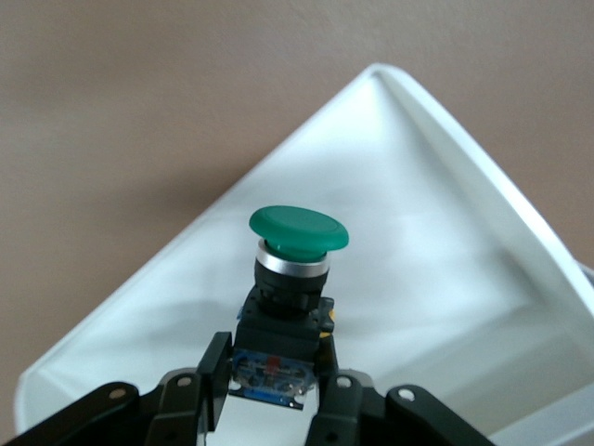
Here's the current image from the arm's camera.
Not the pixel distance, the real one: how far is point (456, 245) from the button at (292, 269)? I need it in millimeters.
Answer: 161 millimeters.
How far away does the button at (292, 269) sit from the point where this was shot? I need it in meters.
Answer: 0.133 meters.
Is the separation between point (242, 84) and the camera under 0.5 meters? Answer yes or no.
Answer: Yes.
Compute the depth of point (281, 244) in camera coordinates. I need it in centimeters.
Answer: 13.3 centimeters.
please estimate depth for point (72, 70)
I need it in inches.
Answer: 9.2 inches.
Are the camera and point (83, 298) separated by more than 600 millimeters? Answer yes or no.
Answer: No.
